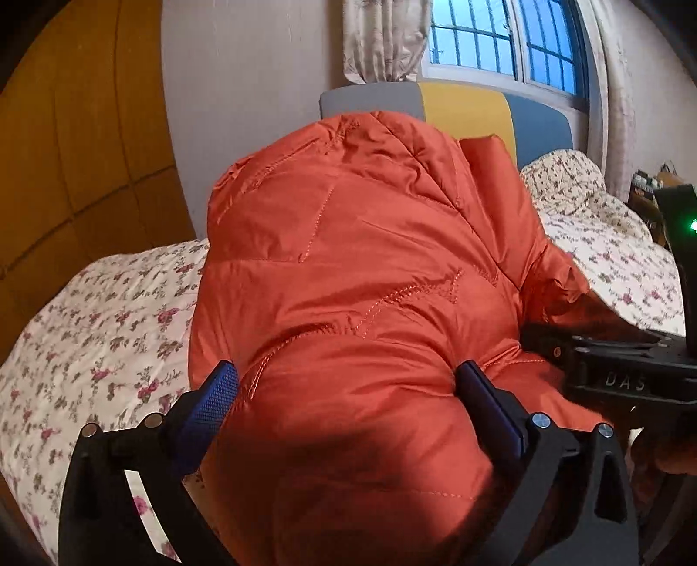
Operator: How far is point (201, 217) from where the picture was taken, in mm? Tell me briefly.
Robot: Point (201, 217) lies at roughly 1480 mm from the camera.
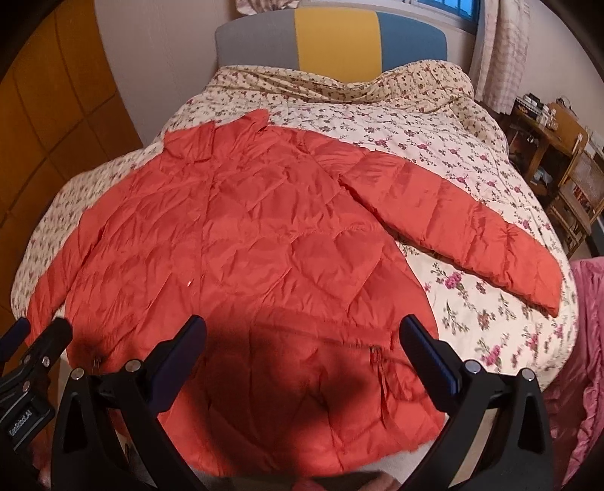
Operator: How far is point (422, 307) from where the picture was taken, in mm? Tell me briefly.
Robot: Point (422, 307) lies at roughly 211 mm from the camera.
